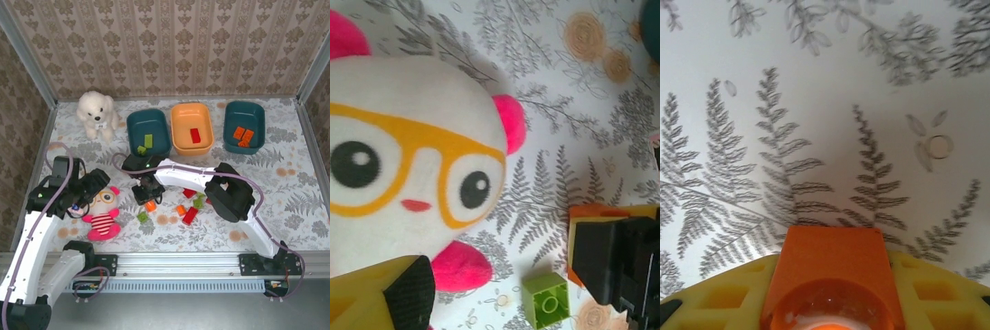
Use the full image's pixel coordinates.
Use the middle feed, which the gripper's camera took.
- Can you estimate how wide the green lego at (x=545, y=300) actually is?
[a] 11 centimetres
[b] 2 centimetres
[c] 7 centimetres
[d] 4 centimetres
- [d] 4 centimetres
- Depth of the green lego at (x=545, y=300) from the viewer?
[a] 65 centimetres
[b] 42 centimetres
[c] 27 centimetres
[d] 101 centimetres
- [c] 27 centimetres
